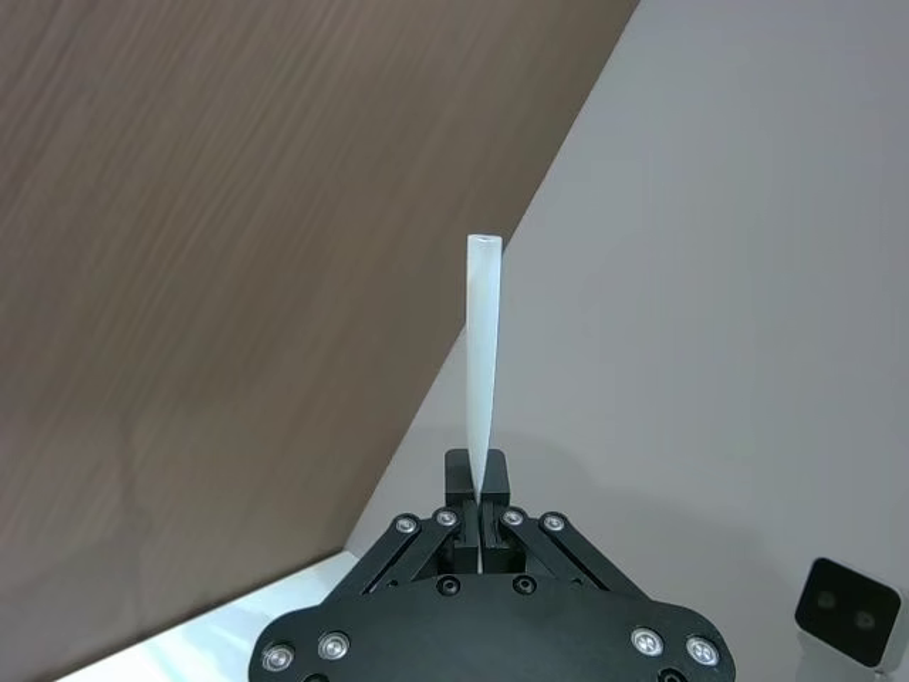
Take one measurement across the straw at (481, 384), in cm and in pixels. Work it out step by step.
Actual size ≈ 7.3 cm
Endpoints: (479, 495), (484, 235)
Size in pixels = √((484 - 479)² + (495 - 235)²) = 260 px
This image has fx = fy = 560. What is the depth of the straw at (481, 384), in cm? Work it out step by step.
Depth = focal length · actual size / size in pixels = 560 · 7.3 / 260 = 15.7 cm
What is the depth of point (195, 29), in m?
0.234
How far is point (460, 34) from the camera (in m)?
0.404
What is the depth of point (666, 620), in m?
0.125
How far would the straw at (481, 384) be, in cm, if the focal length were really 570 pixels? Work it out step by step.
Depth = focal length · actual size / size in pixels = 570 · 7.3 / 260 = 16.0 cm
